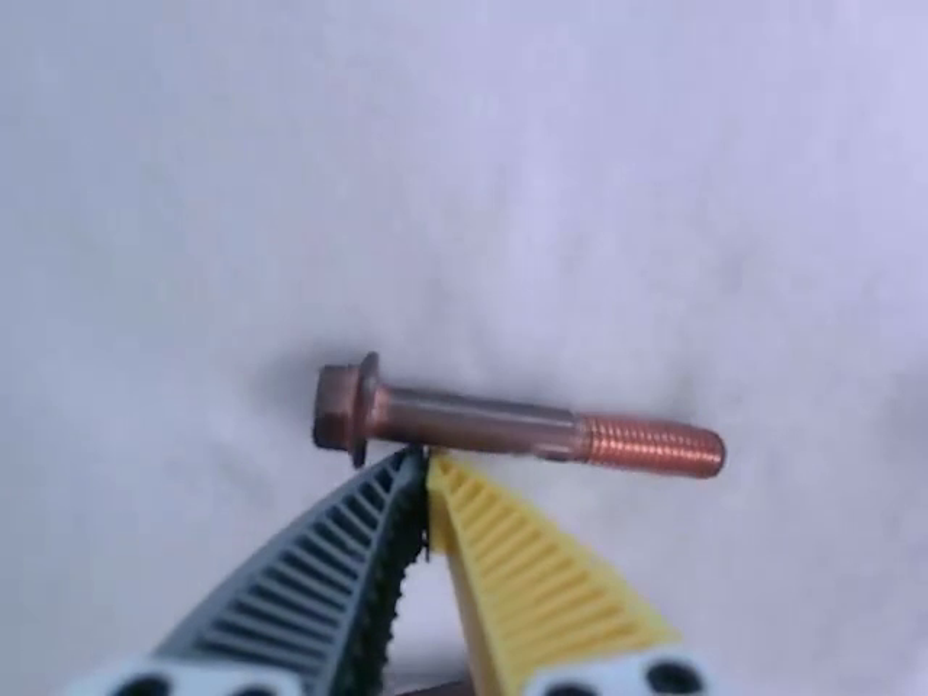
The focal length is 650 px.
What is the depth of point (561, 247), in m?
0.118
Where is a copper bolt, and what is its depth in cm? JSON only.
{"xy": [480, 419], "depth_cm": 12.3}
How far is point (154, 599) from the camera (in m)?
0.140
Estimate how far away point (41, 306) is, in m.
0.121
